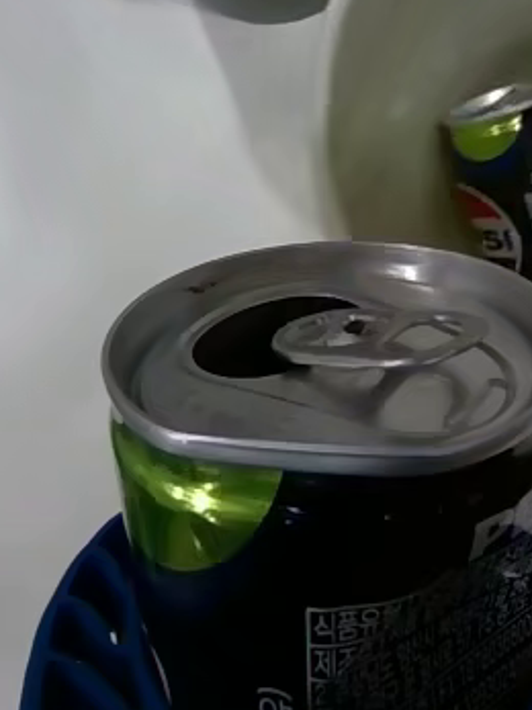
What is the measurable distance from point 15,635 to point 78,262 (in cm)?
22.2

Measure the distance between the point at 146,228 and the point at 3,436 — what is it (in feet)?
0.512

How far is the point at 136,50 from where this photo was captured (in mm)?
487

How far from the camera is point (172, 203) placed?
0.479m

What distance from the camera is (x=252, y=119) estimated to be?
0.460 m

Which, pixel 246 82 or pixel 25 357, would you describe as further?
pixel 25 357

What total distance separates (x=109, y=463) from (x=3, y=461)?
73mm

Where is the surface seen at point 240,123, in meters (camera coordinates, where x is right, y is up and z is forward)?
(-0.015, 0.136, 0.463)

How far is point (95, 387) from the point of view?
1.629ft

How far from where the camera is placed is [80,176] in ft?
1.643

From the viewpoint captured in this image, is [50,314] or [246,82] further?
[50,314]

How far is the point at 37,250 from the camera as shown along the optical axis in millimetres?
512

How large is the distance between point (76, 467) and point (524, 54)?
0.343 meters

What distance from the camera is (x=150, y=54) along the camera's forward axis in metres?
0.484

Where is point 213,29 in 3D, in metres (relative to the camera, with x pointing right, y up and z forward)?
(-0.032, 0.196, 0.469)

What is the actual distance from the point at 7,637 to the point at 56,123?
12.24 inches

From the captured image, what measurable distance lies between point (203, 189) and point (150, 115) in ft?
0.197

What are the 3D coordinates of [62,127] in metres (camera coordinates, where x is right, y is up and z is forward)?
(-0.128, 0.143, 0.506)

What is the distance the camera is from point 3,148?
52.1 centimetres

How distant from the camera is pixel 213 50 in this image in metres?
0.469

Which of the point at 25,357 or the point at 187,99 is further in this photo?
the point at 25,357
